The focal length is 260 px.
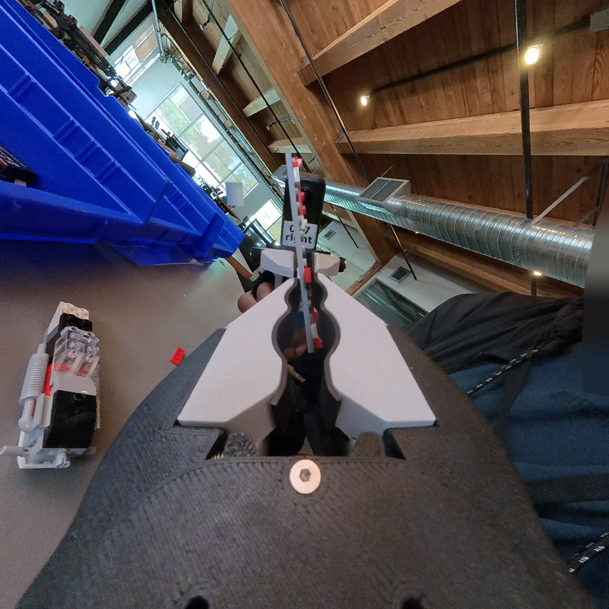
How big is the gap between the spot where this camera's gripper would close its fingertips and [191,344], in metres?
0.185

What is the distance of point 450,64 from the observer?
8.318 feet

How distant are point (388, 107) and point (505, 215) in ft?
7.737

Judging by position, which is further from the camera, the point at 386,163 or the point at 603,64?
the point at 386,163

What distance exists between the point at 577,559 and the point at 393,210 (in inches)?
148.04

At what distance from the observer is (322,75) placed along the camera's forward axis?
12.183ft

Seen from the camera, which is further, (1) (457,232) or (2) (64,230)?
(1) (457,232)

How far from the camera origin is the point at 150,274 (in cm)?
32.3

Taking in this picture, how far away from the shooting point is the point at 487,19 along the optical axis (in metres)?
2.078

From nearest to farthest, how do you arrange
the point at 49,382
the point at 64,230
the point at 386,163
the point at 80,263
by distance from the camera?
the point at 49,382 → the point at 64,230 → the point at 80,263 → the point at 386,163

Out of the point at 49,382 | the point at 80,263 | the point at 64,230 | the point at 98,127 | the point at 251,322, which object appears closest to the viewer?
the point at 251,322

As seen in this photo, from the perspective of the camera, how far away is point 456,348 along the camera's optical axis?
0.354m

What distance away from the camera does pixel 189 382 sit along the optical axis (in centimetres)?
7.4

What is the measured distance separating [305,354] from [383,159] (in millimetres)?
4832

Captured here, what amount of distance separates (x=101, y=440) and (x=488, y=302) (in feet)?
1.461

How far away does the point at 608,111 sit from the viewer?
1.815m

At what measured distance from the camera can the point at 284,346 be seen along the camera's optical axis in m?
0.107

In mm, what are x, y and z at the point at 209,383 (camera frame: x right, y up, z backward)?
(-27, -23, -74)

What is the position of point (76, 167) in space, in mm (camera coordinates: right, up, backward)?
(-223, 134, -250)

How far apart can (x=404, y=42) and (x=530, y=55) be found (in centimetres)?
152.5

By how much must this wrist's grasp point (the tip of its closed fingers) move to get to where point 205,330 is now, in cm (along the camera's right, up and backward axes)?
(-12.9, -5.0, -18.1)

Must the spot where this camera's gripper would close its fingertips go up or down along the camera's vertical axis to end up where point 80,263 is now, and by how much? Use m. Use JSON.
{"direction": "up", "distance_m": 0.021}

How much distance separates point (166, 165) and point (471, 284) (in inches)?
205.29

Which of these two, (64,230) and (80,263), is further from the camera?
(80,263)

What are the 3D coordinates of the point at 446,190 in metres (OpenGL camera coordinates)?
(2.109, 1.693, -3.804)

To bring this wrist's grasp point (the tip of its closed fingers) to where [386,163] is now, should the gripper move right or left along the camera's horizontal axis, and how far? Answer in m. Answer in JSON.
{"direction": "right", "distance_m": 1.385}

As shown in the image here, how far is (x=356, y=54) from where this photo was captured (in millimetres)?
2957
